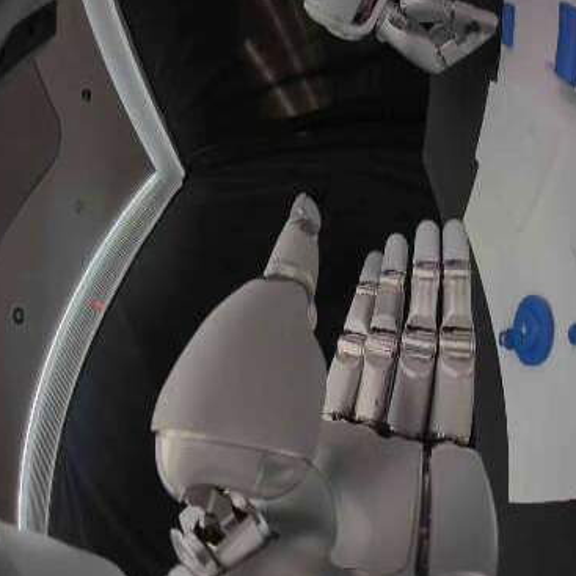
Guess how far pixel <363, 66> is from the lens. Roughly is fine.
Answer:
85 cm
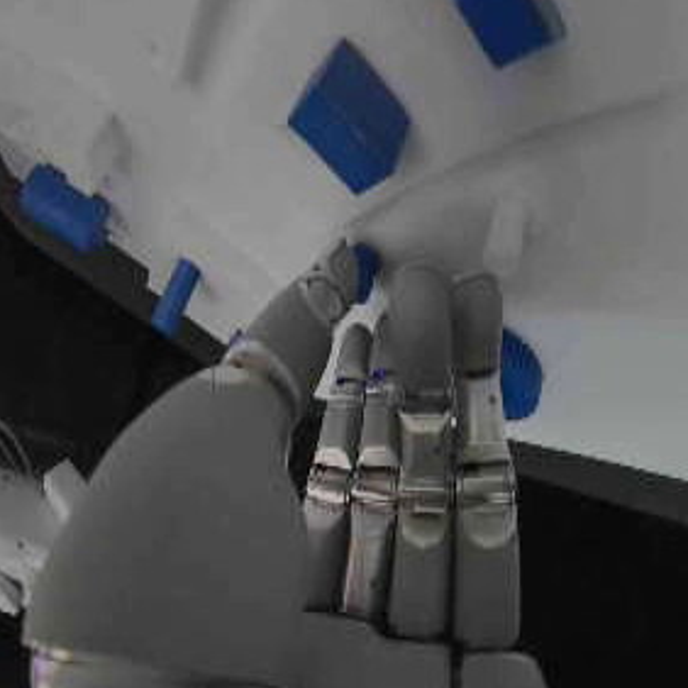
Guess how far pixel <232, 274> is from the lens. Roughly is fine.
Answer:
18 cm
